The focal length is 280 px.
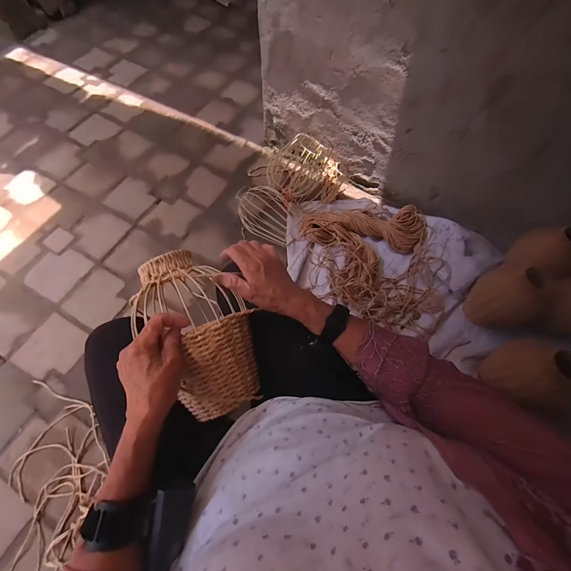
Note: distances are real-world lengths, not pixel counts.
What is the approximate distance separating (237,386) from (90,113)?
1.720 meters

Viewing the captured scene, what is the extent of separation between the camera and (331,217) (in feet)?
3.633

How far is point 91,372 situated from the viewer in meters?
0.422

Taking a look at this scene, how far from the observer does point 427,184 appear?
3.550 feet

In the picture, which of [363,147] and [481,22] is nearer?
[481,22]

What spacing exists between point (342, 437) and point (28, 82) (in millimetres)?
2284

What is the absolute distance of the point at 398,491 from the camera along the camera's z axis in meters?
0.208

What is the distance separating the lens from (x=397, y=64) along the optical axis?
80.4 centimetres

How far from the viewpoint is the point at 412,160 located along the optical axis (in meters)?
1.057

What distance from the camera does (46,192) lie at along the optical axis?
1188 millimetres

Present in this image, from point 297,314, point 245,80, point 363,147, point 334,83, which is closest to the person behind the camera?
point 297,314

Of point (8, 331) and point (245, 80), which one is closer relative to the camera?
point (8, 331)

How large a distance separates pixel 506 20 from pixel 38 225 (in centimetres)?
162.9

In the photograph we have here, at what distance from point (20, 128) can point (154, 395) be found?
70.48 inches

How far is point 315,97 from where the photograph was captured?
3.289 ft

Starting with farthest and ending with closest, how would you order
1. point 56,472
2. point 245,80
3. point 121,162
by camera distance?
1. point 245,80
2. point 121,162
3. point 56,472

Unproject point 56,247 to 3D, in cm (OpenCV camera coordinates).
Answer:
(-88.8, -14.8, 107.3)

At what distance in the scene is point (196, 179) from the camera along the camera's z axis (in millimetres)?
1237

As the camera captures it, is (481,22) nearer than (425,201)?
Yes

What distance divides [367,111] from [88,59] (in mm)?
1719

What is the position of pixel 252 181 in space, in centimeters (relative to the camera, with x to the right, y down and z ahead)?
(-14.8, -47.3, 126.2)

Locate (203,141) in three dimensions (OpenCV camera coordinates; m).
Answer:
(-0.408, -0.722, 1.384)

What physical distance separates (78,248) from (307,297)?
1071 millimetres
